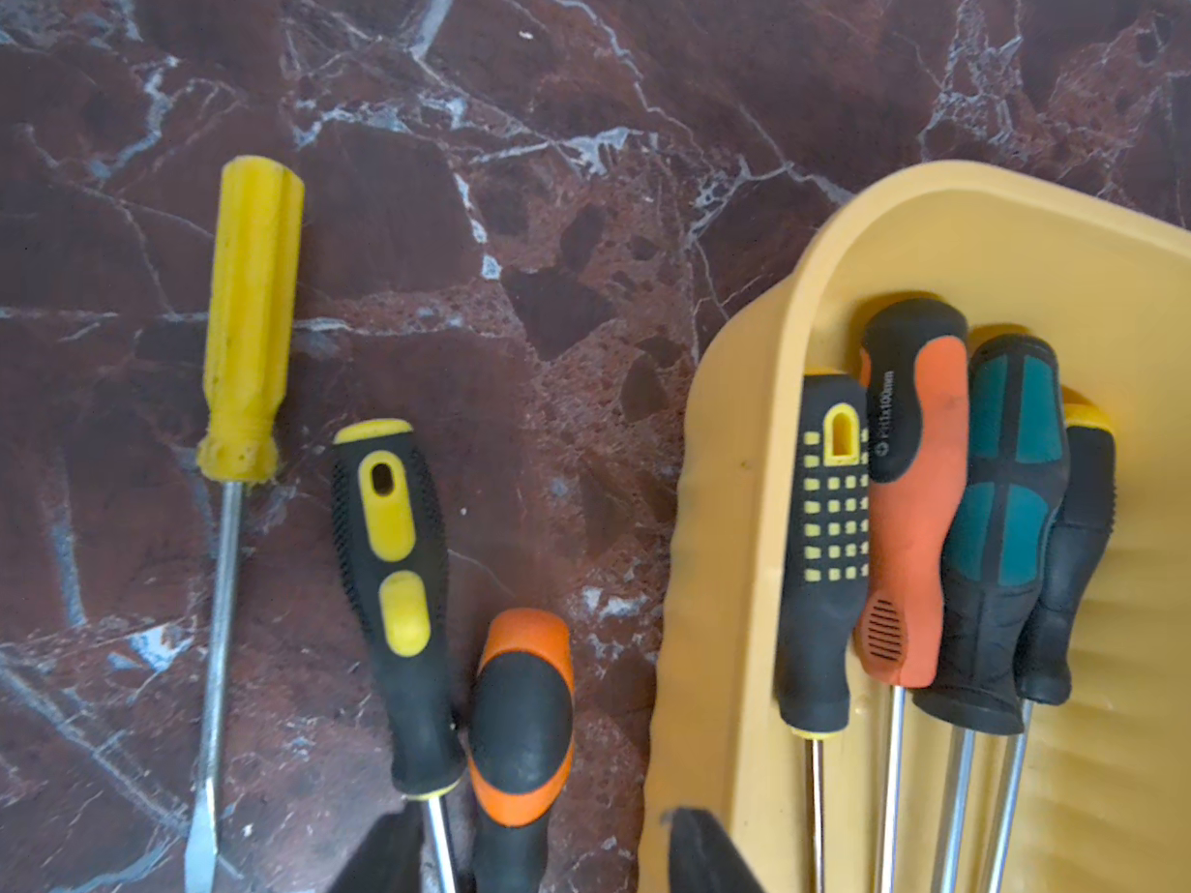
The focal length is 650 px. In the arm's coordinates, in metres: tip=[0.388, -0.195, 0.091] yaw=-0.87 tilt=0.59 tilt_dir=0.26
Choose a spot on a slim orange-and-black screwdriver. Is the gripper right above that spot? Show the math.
Slim orange-and-black screwdriver: at (520, 754)
Spot straight below the gripper: (470, 720)
Gap right in the picture ≈ 0.010 m
Gap up in the picture ≈ -0.006 m
Picture right, in the arm's axes = (cos(yaw), sin(yaw)) = (cos(-0.87), sin(-0.87)) = (0.645, -0.764)
Picture up, in the arm's axes = (-sin(yaw), cos(yaw)) = (0.764, 0.645)
Move = gap right · picture right + gap up · picture up = 0.010 · (0.645, -0.764) + (-0.006) · (0.764, 0.645) = (0.002, -0.012) m
Goal = tip + move = (0.388, -0.195) + (0.002, -0.012) = (0.390, -0.207) m
Distance to move = √(0.002² + (-0.012)²) = 0.012 m
Lined up (within 0.02 m)? 0.012 < 0.02, so yes
